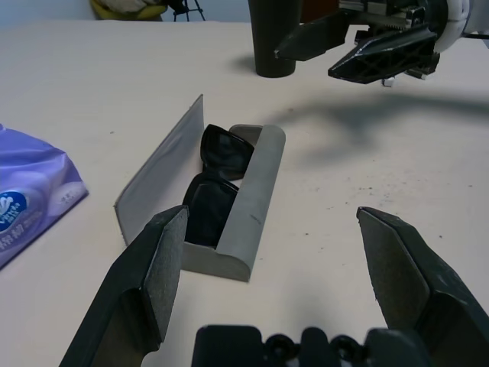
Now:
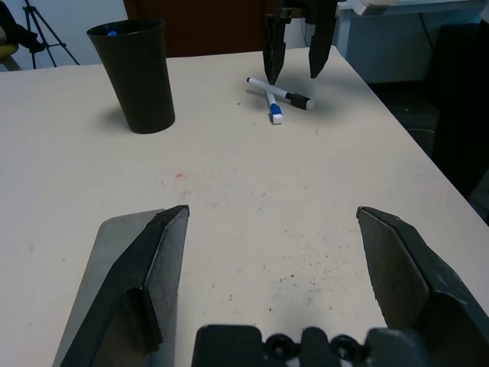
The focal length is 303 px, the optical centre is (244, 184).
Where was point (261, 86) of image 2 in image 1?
hidden
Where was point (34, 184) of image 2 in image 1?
[181, 99]
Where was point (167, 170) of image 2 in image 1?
[282, 105]
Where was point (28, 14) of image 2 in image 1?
out of view
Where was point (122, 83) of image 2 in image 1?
[261, 30]
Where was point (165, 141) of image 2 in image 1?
[283, 86]
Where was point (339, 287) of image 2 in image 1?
[408, 205]
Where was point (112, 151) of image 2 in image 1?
[240, 86]
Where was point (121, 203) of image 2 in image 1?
[242, 121]
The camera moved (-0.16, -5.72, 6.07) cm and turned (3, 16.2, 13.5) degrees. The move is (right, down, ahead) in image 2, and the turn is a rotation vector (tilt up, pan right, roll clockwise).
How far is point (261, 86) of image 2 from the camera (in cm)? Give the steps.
Same point in image 1: hidden, so can't triangulate
Estimated depth ≈ 41.0 cm
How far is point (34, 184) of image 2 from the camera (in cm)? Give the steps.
Same point in image 1: (181, 99)
Lens distortion: small
Without the rotation = (181, 99) rotated by (-3, -16.2, -13.5) degrees = (66, 136)
Disparity in y = 136 − 184 = -48 px
Pixels from centre = 136 − 184 = -48 px
Depth = (focal length × move down − pixels from centre × move ahead) / disparity = (303 × (-5.72) − (-48) × 6.07) / (-48) = (-1733.16 − (-291.36)) / (-48) = -1441.8 / (-48) = 30.0 cm
